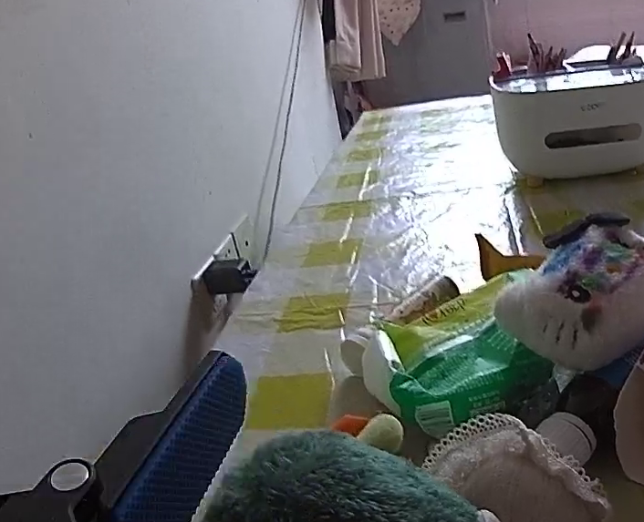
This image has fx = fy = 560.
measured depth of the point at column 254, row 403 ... 14.8 inches
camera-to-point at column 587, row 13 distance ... 93.9 inches
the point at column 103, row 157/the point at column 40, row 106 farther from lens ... The point at column 103, row 157
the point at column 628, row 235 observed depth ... 11.0 inches
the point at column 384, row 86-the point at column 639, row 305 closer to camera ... The point at column 639, row 305
